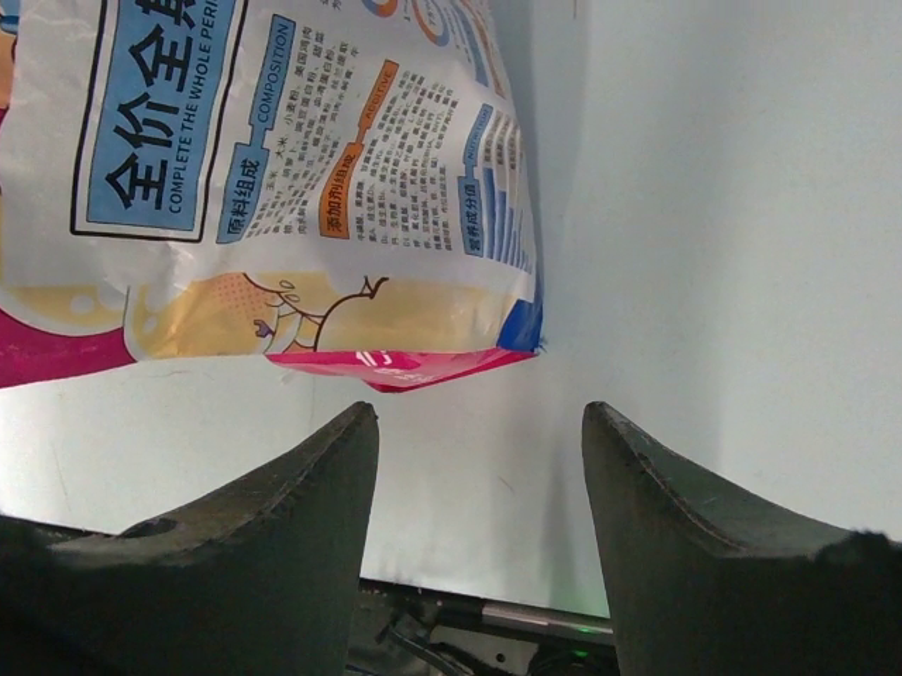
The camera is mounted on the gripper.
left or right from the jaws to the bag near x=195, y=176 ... left
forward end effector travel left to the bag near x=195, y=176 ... 7 centimeters
